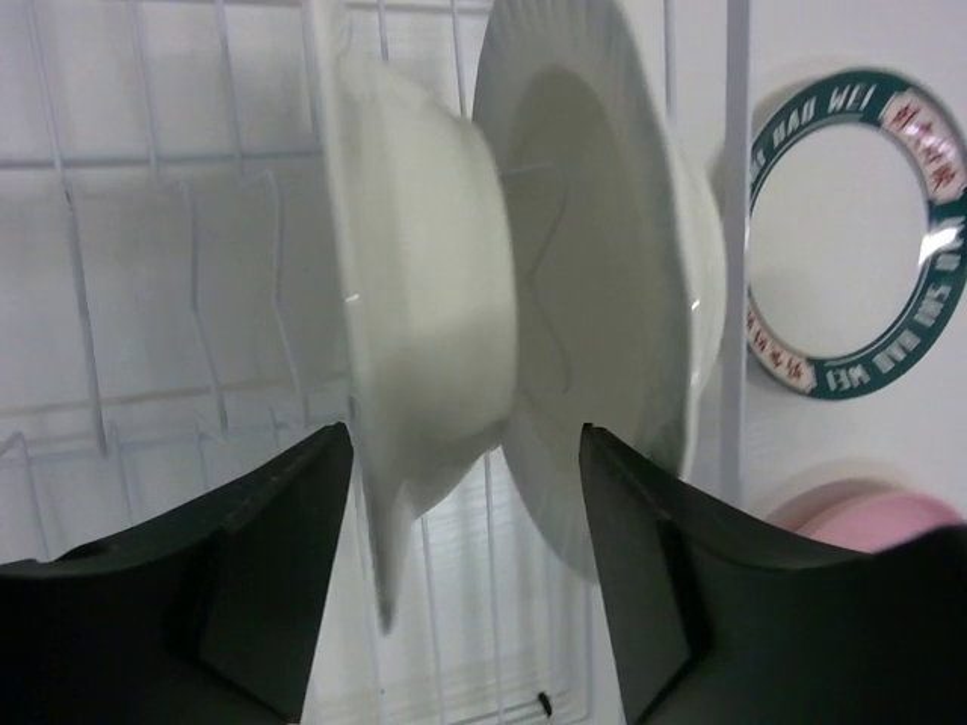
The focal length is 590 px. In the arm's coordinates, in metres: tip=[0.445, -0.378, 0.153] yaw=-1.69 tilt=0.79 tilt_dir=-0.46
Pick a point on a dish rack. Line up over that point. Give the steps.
Dish rack: at (176, 354)
Spot straight below the gripper: (462, 436)
Gap right in the image ~ -0.087 m
Gap up in the image ~ 0.011 m
Image right, in the arm's axes = (cos(yaw), sin(yaw)) = (cos(-1.69), sin(-1.69)) = (-0.119, -0.993)
Image up, in the arm's axes = (-sin(yaw), cos(yaw)) = (0.993, -0.119)
Move = gap right * image right + gap up * image up = -0.087 * (-0.119, -0.993) + 0.011 * (0.993, -0.119) = (0.021, 0.085) m
Target = tip + move = (0.445, -0.378) + (0.021, 0.085) = (0.466, -0.293) m
Distance to move = sqrt(0.021**2 + 0.085**2) = 0.088 m
Already lined up (within 0.02 m)? 0.088 >= 0.02, so no
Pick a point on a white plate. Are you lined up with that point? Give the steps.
White plate: at (414, 188)
Spot straight below the gripper: (462, 436)
Gap right in the image ~ -0.015 m
Gap up in the image ~ 0.058 m
Image right, in the arm's axes = (cos(yaw), sin(yaw)) = (cos(-1.69), sin(-1.69)) = (-0.119, -0.993)
Image up, in the arm's axes = (-sin(yaw), cos(yaw)) = (0.993, -0.119)
Move = gap right * image right + gap up * image up = -0.015 * (-0.119, -0.993) + 0.058 * (0.993, -0.119) = (0.059, 0.008) m
Target = tip + move = (0.445, -0.378) + (0.059, 0.008) = (0.504, -0.370) m
Distance to move = sqrt(0.059**2 + 0.008**2) = 0.060 m
Lined up (within 0.02 m)? 0.060 >= 0.02, so no
